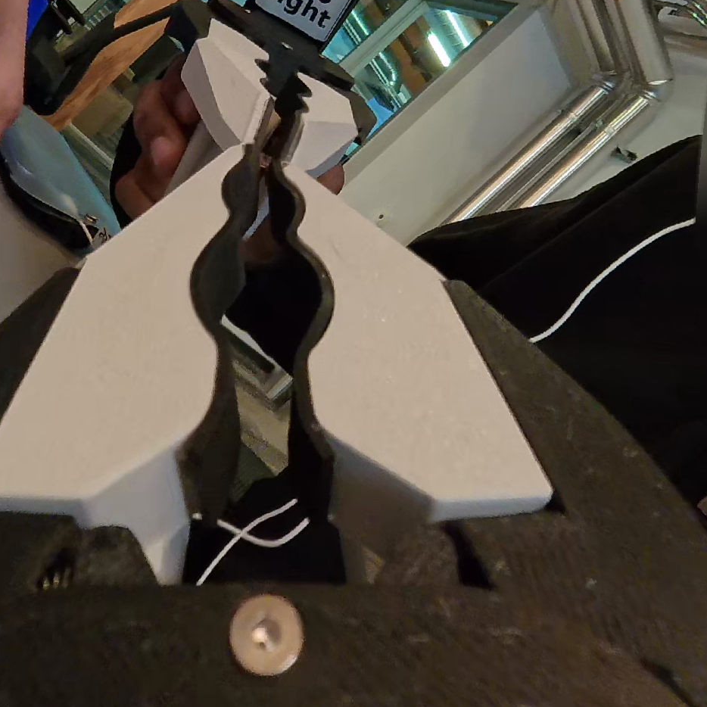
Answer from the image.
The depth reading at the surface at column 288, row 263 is 13.0 inches.
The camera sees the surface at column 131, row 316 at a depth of 3.3 inches.
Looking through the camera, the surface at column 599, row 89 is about 121.0 inches away.
